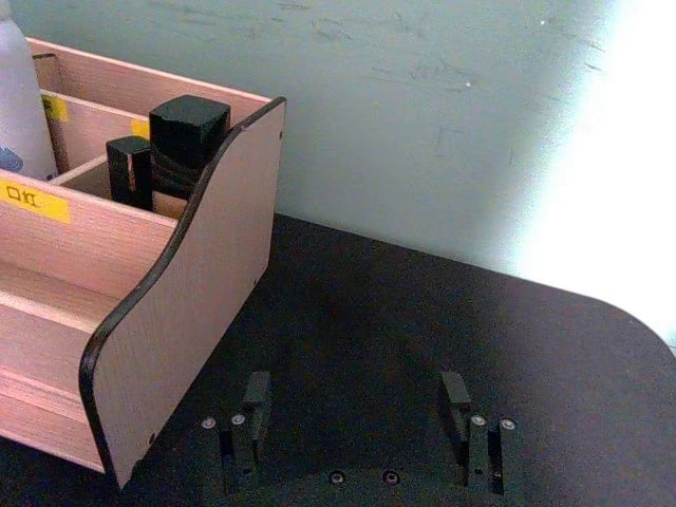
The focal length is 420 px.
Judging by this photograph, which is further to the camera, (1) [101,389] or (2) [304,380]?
(2) [304,380]

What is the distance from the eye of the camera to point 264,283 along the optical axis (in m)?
0.33

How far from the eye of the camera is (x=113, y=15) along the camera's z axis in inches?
14.01

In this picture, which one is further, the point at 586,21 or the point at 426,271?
the point at 426,271

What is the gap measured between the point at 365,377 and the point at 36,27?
42.3cm

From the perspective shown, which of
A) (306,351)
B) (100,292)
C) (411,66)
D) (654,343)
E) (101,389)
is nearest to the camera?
(101,389)

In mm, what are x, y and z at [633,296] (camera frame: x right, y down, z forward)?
(297, 42, 411)

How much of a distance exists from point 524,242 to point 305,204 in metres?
0.22

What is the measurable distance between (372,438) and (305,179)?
252mm

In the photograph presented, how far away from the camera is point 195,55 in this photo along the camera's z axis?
361mm

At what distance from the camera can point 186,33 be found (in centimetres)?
35.2

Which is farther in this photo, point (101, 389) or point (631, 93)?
point (631, 93)

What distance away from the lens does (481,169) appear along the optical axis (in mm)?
370

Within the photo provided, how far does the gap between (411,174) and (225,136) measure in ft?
0.73

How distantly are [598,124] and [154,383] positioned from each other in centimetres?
36.5

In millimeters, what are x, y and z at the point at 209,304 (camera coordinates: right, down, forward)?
(-71, 29, 235)

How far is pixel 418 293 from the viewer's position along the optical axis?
0.36m

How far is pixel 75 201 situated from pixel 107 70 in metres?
0.13

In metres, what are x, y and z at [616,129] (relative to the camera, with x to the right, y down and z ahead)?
(0.226, -0.100, 0.331)

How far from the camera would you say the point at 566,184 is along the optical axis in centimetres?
36.2

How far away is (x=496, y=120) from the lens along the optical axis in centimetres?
34.4

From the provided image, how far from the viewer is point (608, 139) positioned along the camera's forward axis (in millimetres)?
336

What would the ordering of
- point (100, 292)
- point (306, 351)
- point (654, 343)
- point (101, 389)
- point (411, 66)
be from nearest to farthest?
1. point (101, 389)
2. point (100, 292)
3. point (306, 351)
4. point (411, 66)
5. point (654, 343)
